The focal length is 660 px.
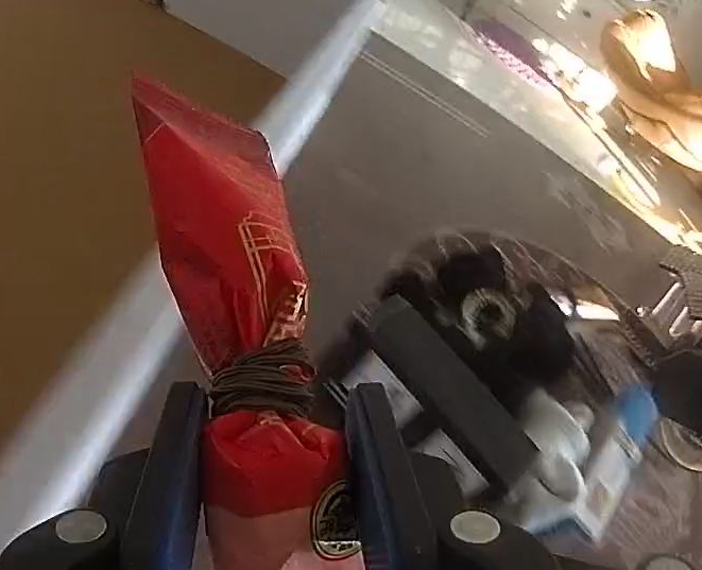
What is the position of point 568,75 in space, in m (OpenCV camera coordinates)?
(0.946, -0.862, 2.596)

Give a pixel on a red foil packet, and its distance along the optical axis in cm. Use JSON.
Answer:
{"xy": [228, 244], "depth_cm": 12.0}

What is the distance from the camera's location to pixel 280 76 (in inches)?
17.98

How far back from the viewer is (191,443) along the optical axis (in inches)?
3.90

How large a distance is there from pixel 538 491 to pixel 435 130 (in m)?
0.35

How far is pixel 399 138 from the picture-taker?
527mm

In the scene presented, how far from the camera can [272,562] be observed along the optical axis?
3.81 inches

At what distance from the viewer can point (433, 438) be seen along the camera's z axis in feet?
0.93

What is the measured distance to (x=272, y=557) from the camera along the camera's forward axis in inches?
3.83

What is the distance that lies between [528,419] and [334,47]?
228 millimetres

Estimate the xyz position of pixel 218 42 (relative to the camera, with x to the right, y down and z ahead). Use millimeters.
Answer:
(-94, -176, 450)

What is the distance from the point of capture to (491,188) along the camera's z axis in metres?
0.55

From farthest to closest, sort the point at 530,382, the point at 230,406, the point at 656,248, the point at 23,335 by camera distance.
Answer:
the point at 656,248 > the point at 530,382 > the point at 23,335 > the point at 230,406

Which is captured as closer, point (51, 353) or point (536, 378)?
point (51, 353)

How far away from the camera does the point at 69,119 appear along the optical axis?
1.128 ft

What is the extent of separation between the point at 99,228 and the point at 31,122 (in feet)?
0.28

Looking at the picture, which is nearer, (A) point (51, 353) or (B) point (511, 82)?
(A) point (51, 353)

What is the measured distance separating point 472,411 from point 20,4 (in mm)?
384
